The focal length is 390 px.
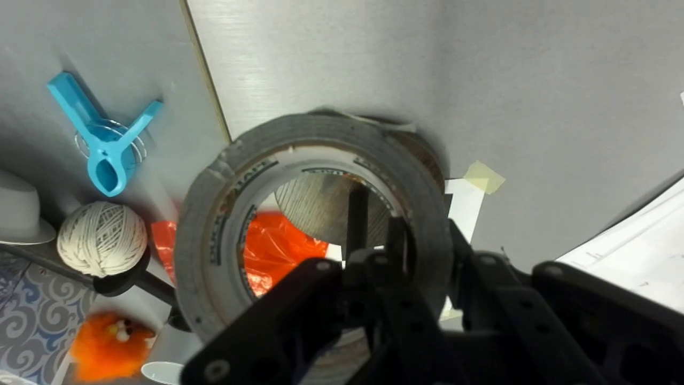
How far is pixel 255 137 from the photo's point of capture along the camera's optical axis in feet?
0.489

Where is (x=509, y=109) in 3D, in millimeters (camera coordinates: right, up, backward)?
(141, 71, -334)

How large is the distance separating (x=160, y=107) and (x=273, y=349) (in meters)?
0.308

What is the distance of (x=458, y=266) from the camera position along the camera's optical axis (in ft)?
0.441

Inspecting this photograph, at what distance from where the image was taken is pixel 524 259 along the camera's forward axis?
1.572ft

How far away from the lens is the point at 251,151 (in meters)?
0.148

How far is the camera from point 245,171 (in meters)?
0.149

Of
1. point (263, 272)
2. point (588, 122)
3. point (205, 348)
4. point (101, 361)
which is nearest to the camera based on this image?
point (205, 348)

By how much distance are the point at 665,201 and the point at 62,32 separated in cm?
56.5

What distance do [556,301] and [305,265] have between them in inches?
2.95

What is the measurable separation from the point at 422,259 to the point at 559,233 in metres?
0.370

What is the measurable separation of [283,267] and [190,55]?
0.268 m

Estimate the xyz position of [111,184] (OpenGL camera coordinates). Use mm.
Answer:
(-229, 8, -387)

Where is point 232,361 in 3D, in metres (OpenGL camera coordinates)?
(-0.024, -0.037, -0.085)

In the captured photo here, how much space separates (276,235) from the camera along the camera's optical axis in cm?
45.0

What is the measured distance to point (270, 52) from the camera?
0.309m

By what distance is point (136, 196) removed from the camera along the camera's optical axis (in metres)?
0.425

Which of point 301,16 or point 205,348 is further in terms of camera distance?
point 301,16

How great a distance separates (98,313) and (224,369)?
0.643 m

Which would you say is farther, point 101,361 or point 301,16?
point 101,361

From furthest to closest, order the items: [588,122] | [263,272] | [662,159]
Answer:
[263,272]
[662,159]
[588,122]

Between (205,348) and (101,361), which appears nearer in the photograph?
(205,348)

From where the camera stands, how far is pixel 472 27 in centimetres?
28.8
